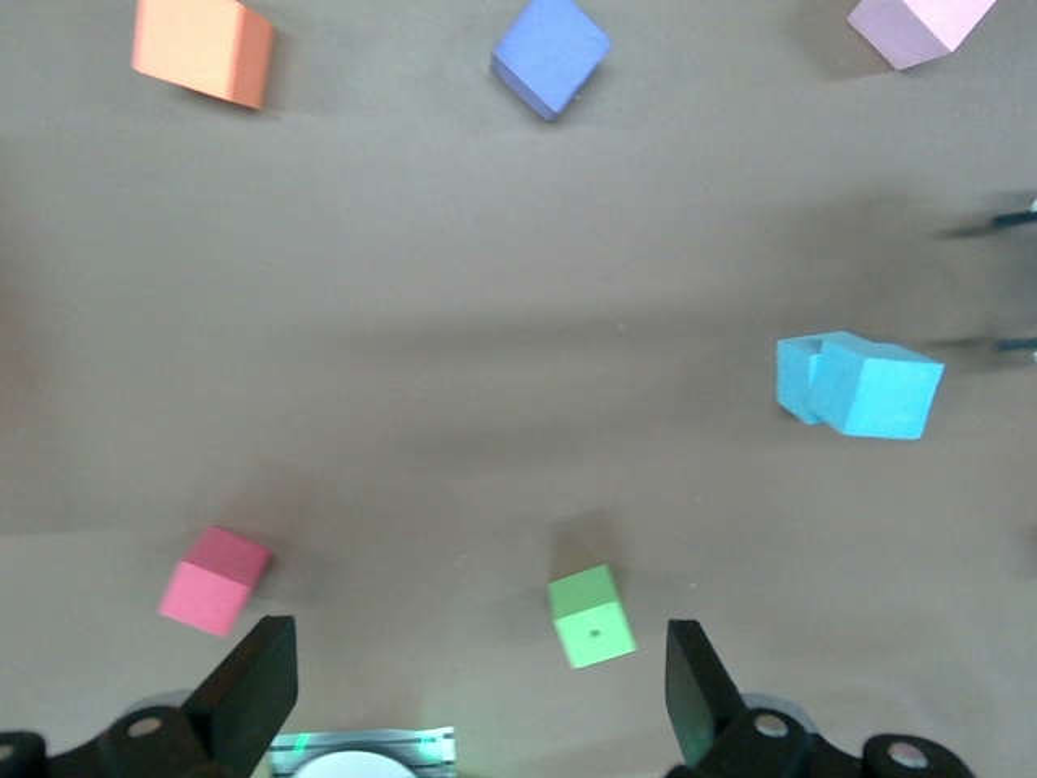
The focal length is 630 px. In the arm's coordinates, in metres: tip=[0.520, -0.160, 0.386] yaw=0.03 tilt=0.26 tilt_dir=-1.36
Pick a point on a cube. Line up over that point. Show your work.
Cube: pixel (206, 47)
Going straight down, the gripper lands at: (488, 313)
Error right in the image ≈ -0.175 m
Error up in the image ≈ 0.194 m
Image right, in the arm's axes = (cos(yaw), sin(yaw)) = (cos(0.03), sin(0.03)) = (1.000, 0.030)
Image up, in the arm's axes = (-sin(yaw), cos(yaw)) = (-0.030, 1.000)
Move = error right * image right + error up * image up = -0.175 * (1.000, 0.030) + 0.194 * (-0.030, 1.000) = (-0.181, 0.189) m
New position = tip + move = (0.520, -0.160) + (-0.181, 0.189) = (0.339, 0.029) m
Distance to move = sqrt((-0.181)^2 + 0.189^2) = 0.262 m
Lined up before the move (within 0.02 m)? 0.262 >= 0.02, so no
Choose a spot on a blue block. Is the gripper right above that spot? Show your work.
Blue block: pixel (872, 389)
Going straight down, the gripper lands at: (488, 313)
Error right in the image ≈ 0.275 m
Error up in the image ≈ -0.038 m
Image right, in the arm's axes = (cos(yaw), sin(yaw)) = (cos(0.03), sin(0.03)) = (1.000, 0.030)
Image up, in the arm's axes = (-sin(yaw), cos(yaw)) = (-0.030, 1.000)
Move = error right * image right + error up * image up = 0.275 * (1.000, 0.030) + (-0.038) * (-0.030, 1.000) = (0.276, -0.030) m
New position = tip + move = (0.520, -0.160) + (0.276, -0.030) = (0.796, -0.190) m
Distance to move = sqrt(0.276^2 + (-0.030)^2) = 0.278 m
Lined up (within 0.02 m)? 0.278 >= 0.02, so no
